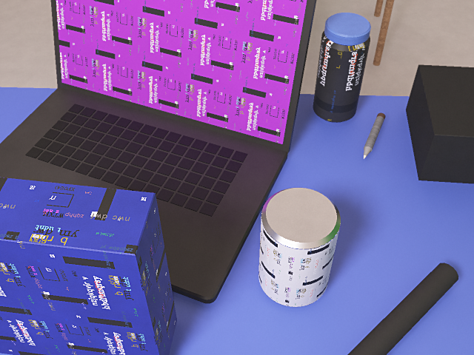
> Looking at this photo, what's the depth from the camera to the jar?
27.1 in
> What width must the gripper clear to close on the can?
2.8 in
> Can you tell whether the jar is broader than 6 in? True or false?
false
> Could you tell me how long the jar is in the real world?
5.8 in
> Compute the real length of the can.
4.9 in
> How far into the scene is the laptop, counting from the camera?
29.5 in
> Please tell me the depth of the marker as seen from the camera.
28.8 in
